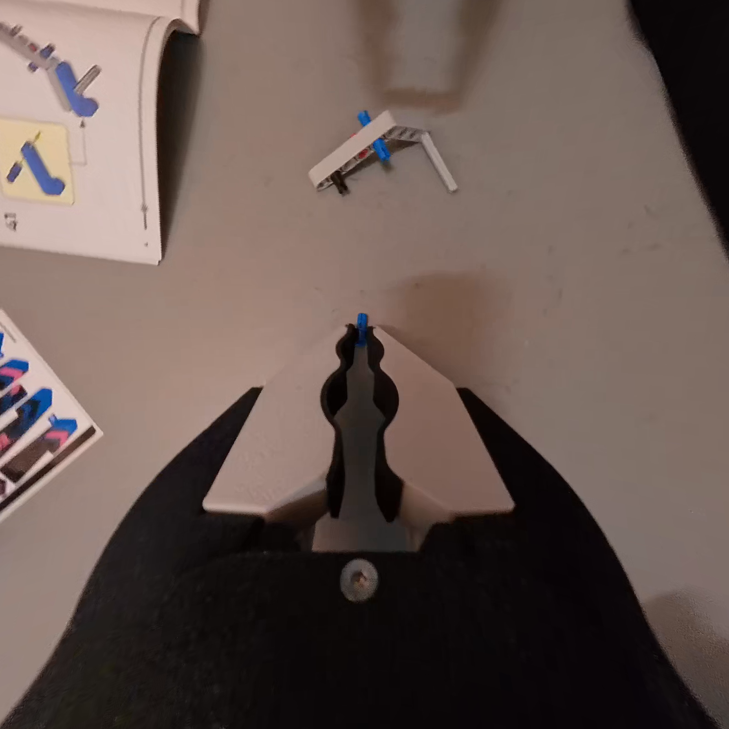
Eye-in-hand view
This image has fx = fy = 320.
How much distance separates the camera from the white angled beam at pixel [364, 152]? 15.0 cm
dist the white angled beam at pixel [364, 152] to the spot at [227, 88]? 8.4 cm
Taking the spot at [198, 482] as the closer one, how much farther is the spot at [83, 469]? 7.6 cm
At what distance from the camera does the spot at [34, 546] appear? 14.1 cm
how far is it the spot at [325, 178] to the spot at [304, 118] 4.0 cm
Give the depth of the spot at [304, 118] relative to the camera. 16.2 cm
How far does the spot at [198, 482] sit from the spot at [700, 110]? 26.9 cm
